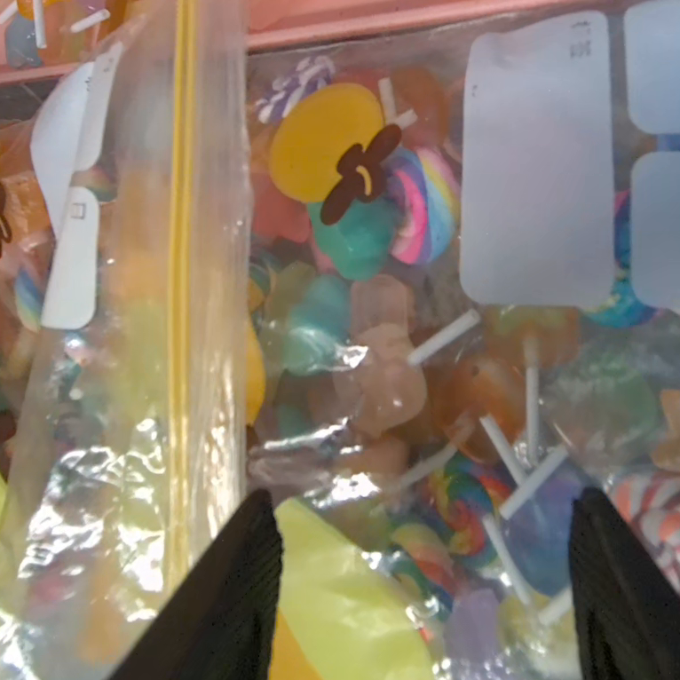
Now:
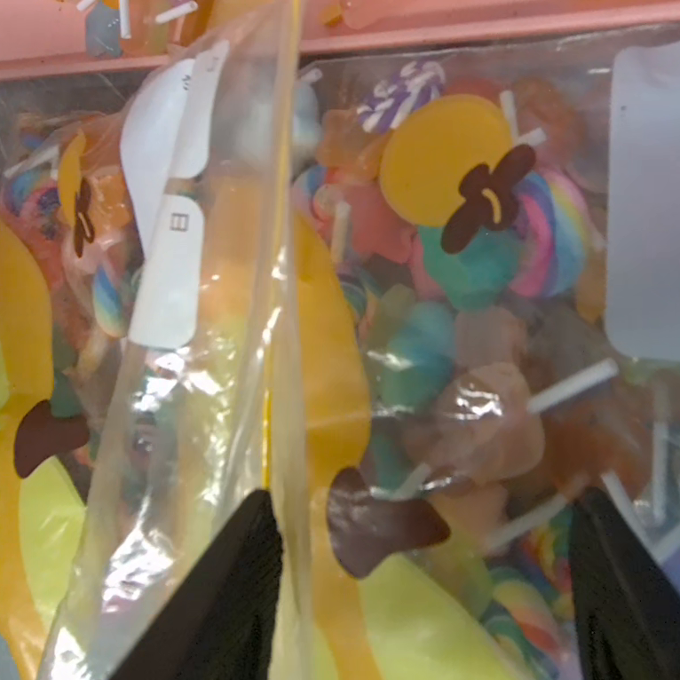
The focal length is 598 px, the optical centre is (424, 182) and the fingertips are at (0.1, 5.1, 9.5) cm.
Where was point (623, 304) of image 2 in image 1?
[474, 257]
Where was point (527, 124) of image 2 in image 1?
[401, 107]
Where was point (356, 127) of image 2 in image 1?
[253, 118]
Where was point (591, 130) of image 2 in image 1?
[450, 109]
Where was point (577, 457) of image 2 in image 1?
[459, 405]
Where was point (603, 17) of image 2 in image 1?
[466, 8]
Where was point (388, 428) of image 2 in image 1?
[292, 392]
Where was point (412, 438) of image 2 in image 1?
[313, 399]
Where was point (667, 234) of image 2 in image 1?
[515, 196]
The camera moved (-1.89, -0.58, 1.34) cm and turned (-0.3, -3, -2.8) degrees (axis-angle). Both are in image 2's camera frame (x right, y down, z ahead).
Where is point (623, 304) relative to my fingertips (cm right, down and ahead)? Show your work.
Match in image 1: (474, 257)
Lens distortion: small
With the camera's turn undone = (474, 257) rotated by (0.3, 3, 2.8) degrees = (502, 257)
Shift in x = 502 - 623 = -121 px
Pixels from centre = 502 - 424 = 78 px
Depth = (focal length · move right - pixels from centre · move ahead) / shift = (598 · (-1.89) - 78 · 1.34) / (-121) = (-1130.22 - 104.52) / (-121) = -1234.74 / (-121) = 10.2 cm
Right of the camera ≈ 3.4 cm
Down from the camera ≈ 1.9 cm
From the fingertips = (right, down, depth) - fingertips = (3.4, 1.9, 10.2) - (0.1, 5.1, 9.5) = (3.3, -3.2, 0.7) cm
Would closing now pinch that exact spot? no
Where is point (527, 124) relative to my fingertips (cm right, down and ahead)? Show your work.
Match in image 1: (401, 107)
Lens distortion: small
With the camera's turn undone = (401, 107) rotated by (0.3, 3, 2.8) degrees = (436, 104)
Shift in x = 436 - 527 = -91 px
Pixels from centre = 436 - 424 = 12 px
Depth = (focal length · move right - pixels from centre · move ahead) / shift = (598 · (-1.89) - 12 · 1.34) / (-91) = (-1130.22 - 16.08) / (-91) = -1146.3 / (-91) = 12.6 cm
Right of the camera = (x - centre x) · depth / focal length = (527 - 424) · 12.6 / 598 = 2.2 cm
Down from the camera = (y - centre y) · depth / focal length = (124 - 182) · 12.6 / 598 = -1.2 cm
From the fingertips = (right, down, depth) - fingertips = (2.2, -1.2, 12.6) - (0.1, 5.1, 9.5) = (2.1, -6.3, 3.1) cm
Would closing now pinch that exact spot? no
